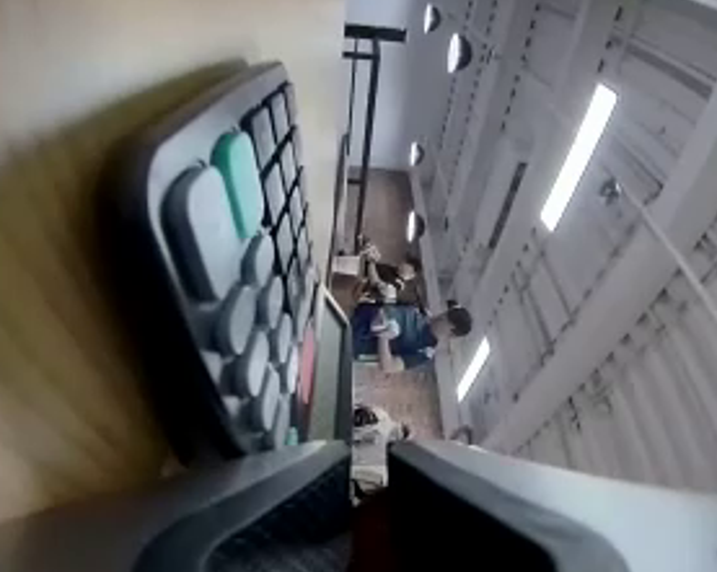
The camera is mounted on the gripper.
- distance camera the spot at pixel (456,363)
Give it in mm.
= 5161
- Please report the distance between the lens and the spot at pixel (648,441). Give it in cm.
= 232.5
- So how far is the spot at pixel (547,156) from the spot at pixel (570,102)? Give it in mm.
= 611
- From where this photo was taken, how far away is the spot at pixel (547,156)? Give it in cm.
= 360.5
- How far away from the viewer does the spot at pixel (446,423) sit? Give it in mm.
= 4976
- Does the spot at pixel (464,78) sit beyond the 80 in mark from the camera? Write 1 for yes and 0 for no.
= 1
